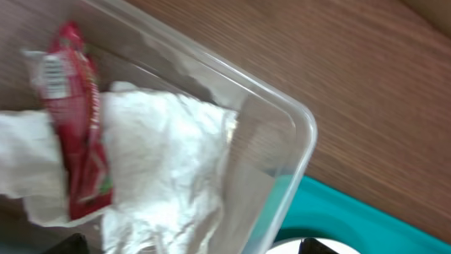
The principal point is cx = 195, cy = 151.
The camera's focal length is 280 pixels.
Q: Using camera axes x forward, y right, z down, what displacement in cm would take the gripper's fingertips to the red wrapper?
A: [10.2, -9.0, -7.8]
